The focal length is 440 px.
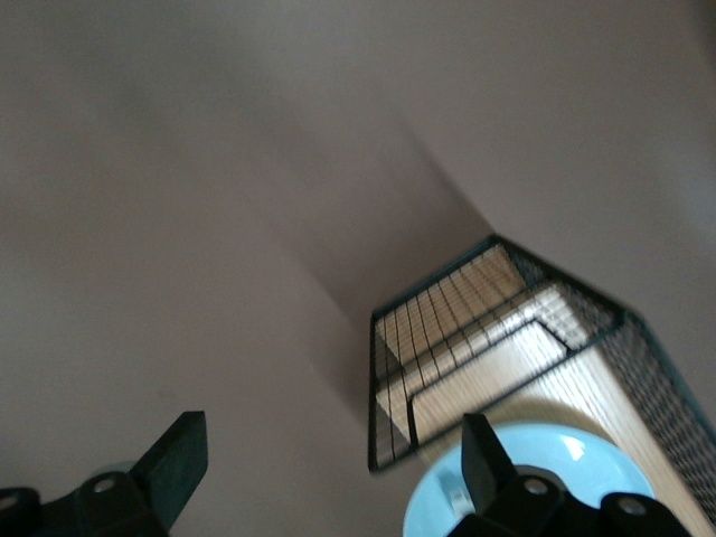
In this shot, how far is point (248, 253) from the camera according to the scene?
460 millimetres

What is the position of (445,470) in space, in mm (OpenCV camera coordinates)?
(65, 151, 331)

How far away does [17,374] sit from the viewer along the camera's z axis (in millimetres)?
505

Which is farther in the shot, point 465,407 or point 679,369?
point 679,369

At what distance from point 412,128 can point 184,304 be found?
1.008 feet

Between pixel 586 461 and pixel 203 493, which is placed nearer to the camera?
pixel 586 461

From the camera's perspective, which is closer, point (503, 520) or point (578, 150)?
point (503, 520)

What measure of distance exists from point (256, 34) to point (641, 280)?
46.1cm

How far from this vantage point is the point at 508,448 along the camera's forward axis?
0.323 meters

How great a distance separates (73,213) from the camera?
45.7 centimetres

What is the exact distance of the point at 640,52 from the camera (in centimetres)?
40.3

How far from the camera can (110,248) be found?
0.465m

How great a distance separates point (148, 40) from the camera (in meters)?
0.414

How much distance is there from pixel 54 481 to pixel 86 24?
1.738 feet

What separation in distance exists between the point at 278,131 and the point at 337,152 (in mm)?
62

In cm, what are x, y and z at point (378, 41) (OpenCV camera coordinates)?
(1.6, -21.9, 40.7)

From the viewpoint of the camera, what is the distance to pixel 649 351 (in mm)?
216

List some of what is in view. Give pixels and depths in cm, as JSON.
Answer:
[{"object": "plate", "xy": [582, 470], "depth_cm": 32.4}]
